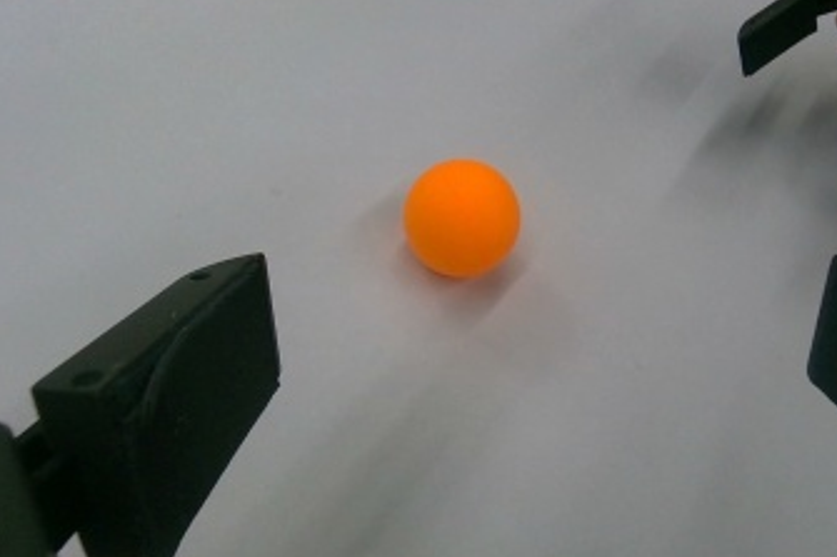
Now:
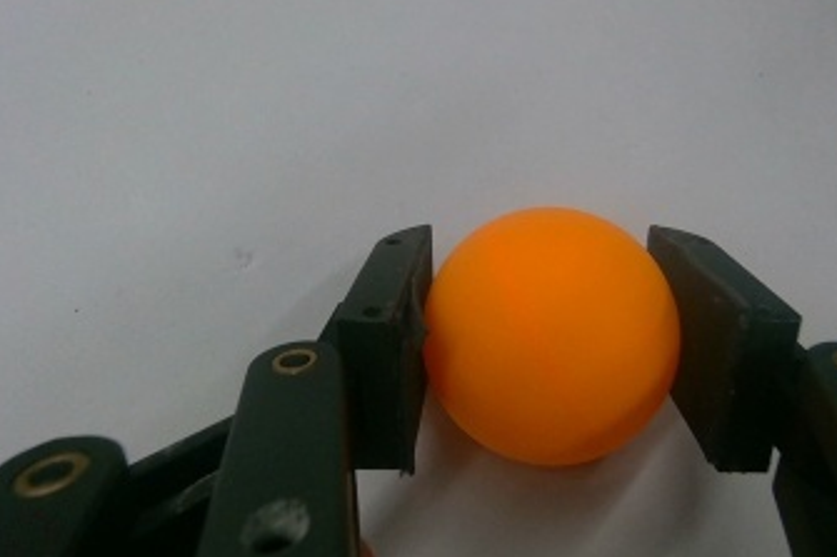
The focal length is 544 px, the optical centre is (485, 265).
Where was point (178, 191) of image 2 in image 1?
[230, 158]
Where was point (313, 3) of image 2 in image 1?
[297, 54]
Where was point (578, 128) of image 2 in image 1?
[464, 137]
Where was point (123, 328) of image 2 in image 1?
[212, 229]
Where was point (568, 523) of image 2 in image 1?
[465, 315]
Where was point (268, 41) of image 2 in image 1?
[272, 75]
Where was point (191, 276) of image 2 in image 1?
[248, 204]
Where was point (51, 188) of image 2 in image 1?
[145, 153]
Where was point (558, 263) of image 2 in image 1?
[461, 181]
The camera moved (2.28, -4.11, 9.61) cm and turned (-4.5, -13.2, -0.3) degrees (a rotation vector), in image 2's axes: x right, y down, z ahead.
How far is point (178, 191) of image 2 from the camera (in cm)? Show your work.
In image 1: (230, 158)
Lens distortion: small
Corrected for the turn = (230, 158) rotated by (4.5, 13.2, 0.3) degrees = (368, 122)
Shift in x = 368 - 178 = 190 px
Pixels from centre = 368 - 485 = -117 px
Depth = (focal length × move right - pixels from centre × move ahead) / shift = (544 × 2.28 - (-117) × 9.61) / 190 = (1240.32 - (-1124.37)) / 190 = 2364.69 / 190 = 12.4 cm
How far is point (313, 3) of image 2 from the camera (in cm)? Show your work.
In image 1: (297, 54)
Lens distortion: small
Corrected for the turn = (297, 54) rotated by (4.5, 13.2, 0.3) degrees = (426, 15)
Shift in x = 426 - 313 = 113 px
Pixels from centre = 426 - 485 = -59 px
Depth = (focal length × move right - pixels from centre × move ahead) / shift = (544 × 2.28 - (-59) × 9.61) / 113 = (1240.32 - (-566.99)) / 113 = 1807.31 / 113 = 16.0 cm
